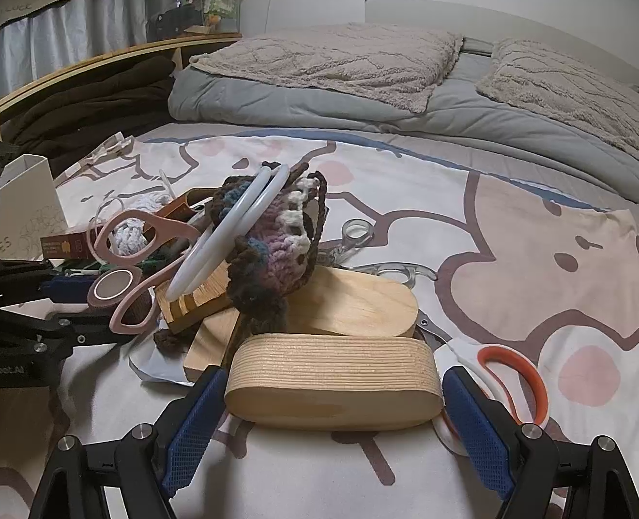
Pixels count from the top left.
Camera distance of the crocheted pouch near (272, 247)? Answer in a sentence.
The crocheted pouch near (272, 247) is at a depth of 11.3 cm.
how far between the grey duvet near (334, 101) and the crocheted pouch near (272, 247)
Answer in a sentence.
Measured point to point, the grey duvet near (334, 101) and the crocheted pouch near (272, 247) are 59.9 cm apart.
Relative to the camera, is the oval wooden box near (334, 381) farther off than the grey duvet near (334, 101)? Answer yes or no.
no
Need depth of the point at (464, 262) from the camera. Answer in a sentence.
The camera sees the point at (464, 262) at a depth of 19.5 cm.
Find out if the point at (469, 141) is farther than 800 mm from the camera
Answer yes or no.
no
